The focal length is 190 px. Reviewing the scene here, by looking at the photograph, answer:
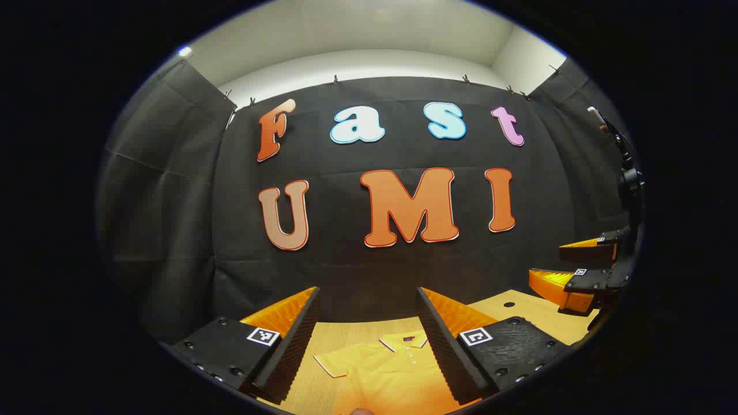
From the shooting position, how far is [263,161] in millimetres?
500

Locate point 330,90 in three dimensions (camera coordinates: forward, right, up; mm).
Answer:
(520, -138, 494)

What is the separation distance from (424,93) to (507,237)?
24.86 inches

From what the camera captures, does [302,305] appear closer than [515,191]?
Yes

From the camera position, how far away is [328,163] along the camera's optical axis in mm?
496

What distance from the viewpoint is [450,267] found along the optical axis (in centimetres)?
46.8

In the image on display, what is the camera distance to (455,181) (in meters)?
0.477

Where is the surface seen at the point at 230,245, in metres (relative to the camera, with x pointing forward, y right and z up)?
(0.486, -0.463, -0.131)

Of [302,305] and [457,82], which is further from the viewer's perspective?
[457,82]

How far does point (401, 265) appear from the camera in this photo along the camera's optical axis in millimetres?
470

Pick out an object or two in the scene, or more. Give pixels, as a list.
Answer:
- wooden table (519, 309)

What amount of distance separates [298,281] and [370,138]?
51.6 centimetres

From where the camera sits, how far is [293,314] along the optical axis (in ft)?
0.303

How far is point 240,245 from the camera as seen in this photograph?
489 mm

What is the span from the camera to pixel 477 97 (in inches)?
20.14

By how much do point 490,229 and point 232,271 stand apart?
2.810 ft

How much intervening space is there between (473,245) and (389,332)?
1.160 ft
